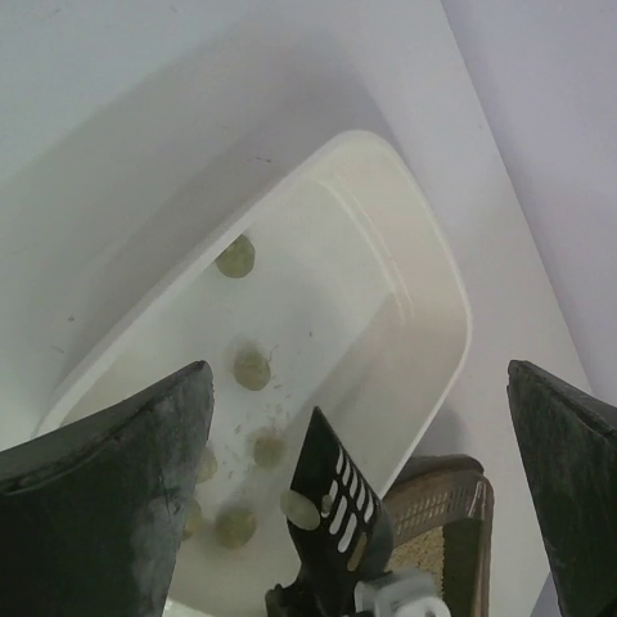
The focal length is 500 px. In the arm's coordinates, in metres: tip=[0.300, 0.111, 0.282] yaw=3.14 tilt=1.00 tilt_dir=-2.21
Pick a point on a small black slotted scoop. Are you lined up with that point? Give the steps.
Small black slotted scoop: at (337, 489)
Where the gripper would land if it went straight down: (100, 300)
Error right in the picture ≈ 0.087 m
Error up in the picture ≈ -0.114 m
Picture right, in the arm's axes = (cos(yaw), sin(yaw)) = (cos(3.14), sin(3.14)) = (-1.000, 0.002)
Picture up, in the arm's axes = (-sin(yaw), cos(yaw)) = (-0.002, -1.000)
Move = error right × picture right + error up × picture up = 0.087 × (-1.000, 0.002) + (-0.114) × (-0.002, -1.000) = (-0.087, 0.114) m
Goal = tip + move = (0.300, 0.111) + (-0.087, 0.114) = (0.213, 0.225) m
Length of the move = √((-0.087)² + 0.114²) = 0.143 m
Lined up (within 0.02 m)? 0.143 ≥ 0.02, so no
